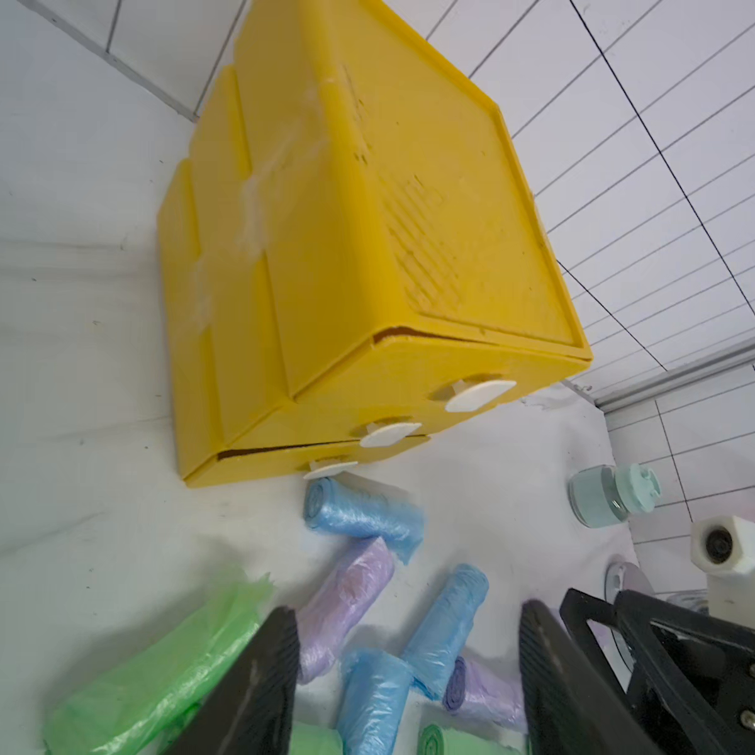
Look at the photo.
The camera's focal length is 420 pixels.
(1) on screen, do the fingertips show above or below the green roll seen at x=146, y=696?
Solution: above
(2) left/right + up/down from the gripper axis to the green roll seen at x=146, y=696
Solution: 126 mm to the left, 140 mm down
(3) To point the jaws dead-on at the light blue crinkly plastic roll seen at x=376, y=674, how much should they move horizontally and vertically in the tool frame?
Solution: 15 mm to the left, 227 mm down
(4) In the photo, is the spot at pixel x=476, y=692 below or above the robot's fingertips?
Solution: below
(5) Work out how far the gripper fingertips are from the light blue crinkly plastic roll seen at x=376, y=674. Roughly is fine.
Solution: approx. 257 mm
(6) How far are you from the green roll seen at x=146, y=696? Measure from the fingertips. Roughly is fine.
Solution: approx. 198 mm
